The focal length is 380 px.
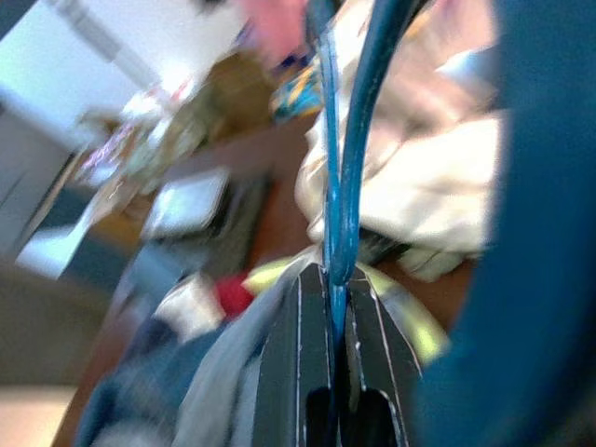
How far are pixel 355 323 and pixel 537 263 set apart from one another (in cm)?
3.6

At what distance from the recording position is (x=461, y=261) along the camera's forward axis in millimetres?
340

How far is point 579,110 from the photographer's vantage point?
1.74 inches

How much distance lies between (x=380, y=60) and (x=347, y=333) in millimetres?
53

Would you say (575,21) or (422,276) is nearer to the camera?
(575,21)

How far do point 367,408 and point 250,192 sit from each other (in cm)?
55.6

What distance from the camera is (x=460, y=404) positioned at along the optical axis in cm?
6.5

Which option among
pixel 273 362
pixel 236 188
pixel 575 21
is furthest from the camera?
pixel 236 188

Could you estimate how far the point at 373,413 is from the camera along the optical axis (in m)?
0.066

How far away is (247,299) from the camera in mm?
360

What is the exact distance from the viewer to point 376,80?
0.227 ft

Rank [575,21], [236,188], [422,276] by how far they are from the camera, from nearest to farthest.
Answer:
[575,21] → [422,276] → [236,188]

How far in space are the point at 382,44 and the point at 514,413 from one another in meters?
0.064

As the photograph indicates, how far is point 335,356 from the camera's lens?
79 millimetres

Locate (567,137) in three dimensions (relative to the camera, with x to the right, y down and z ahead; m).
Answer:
(0.033, -0.011, 0.046)

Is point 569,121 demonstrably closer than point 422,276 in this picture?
Yes

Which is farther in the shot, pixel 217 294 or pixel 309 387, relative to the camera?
pixel 217 294

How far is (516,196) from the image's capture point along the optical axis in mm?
52

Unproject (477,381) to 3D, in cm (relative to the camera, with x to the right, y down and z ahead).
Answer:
(3.0, 2.7, 6.3)

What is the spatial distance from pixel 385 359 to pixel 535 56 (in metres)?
0.053

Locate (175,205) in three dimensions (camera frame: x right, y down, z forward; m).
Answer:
(-0.210, -0.029, 0.636)

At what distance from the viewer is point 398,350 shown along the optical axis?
0.072m
